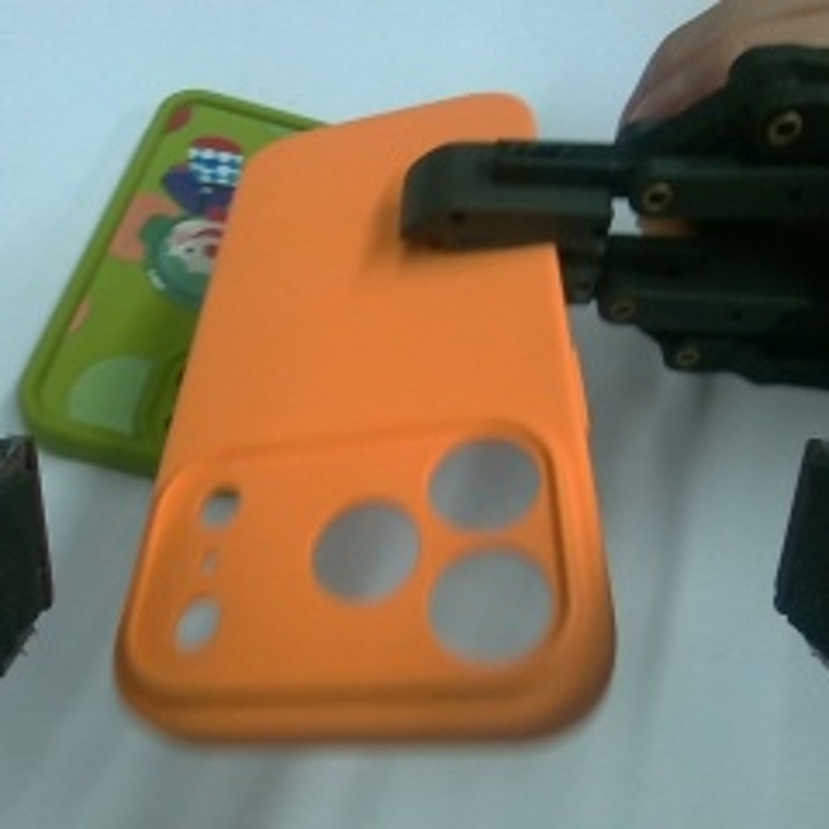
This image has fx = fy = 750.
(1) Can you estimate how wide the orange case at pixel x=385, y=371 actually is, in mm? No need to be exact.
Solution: 69 millimetres
